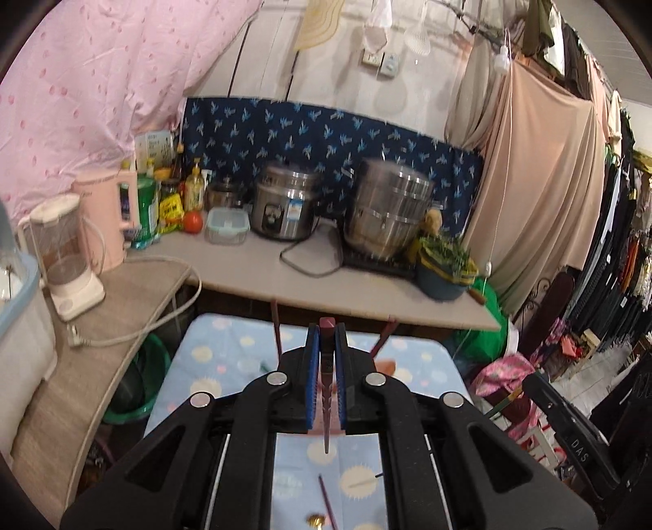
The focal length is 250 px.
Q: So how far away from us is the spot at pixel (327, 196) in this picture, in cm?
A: Roughly 113.9 cm.
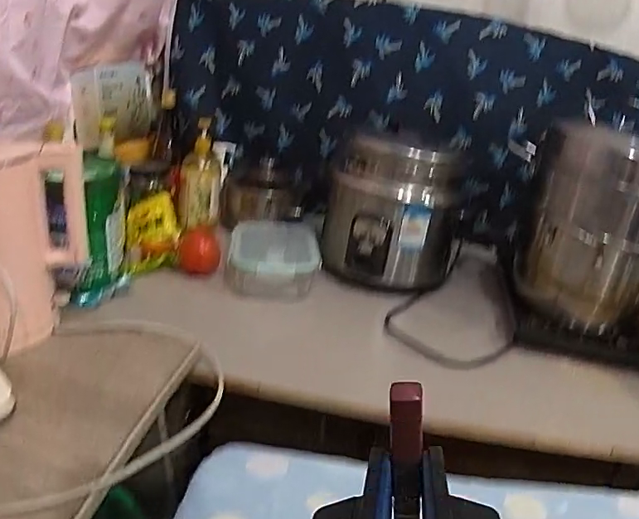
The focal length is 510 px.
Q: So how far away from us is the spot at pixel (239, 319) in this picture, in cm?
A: Roughly 76.3 cm.
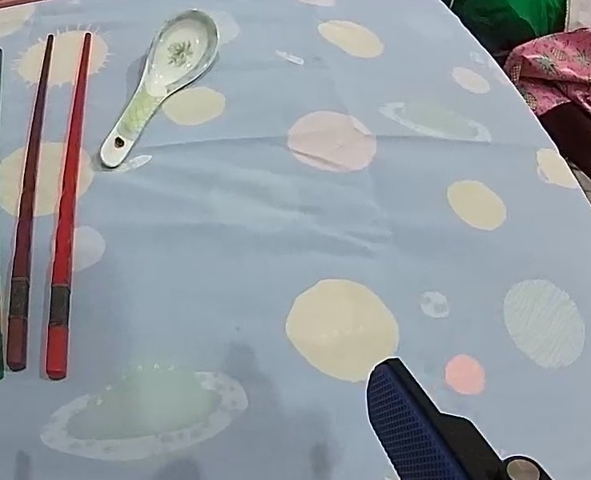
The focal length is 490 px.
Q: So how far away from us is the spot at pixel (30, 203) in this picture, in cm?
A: Roughly 21.3 cm.
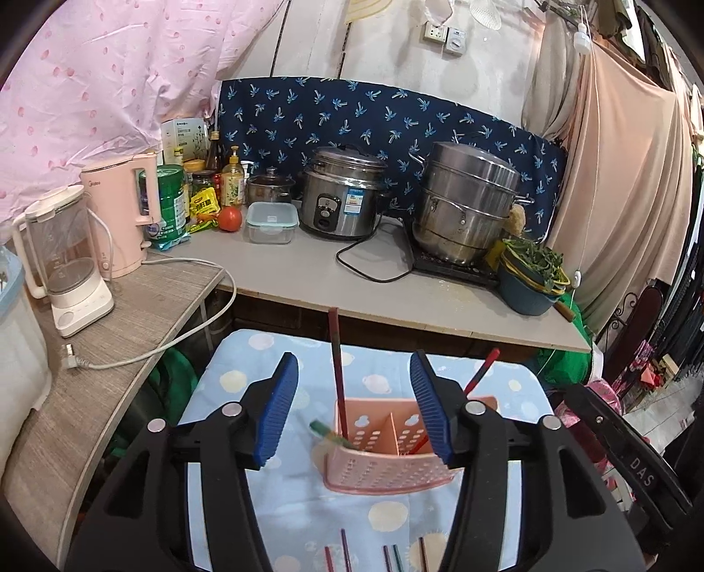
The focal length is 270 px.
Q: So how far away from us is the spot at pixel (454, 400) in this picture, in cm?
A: Roughly 8.2 cm.
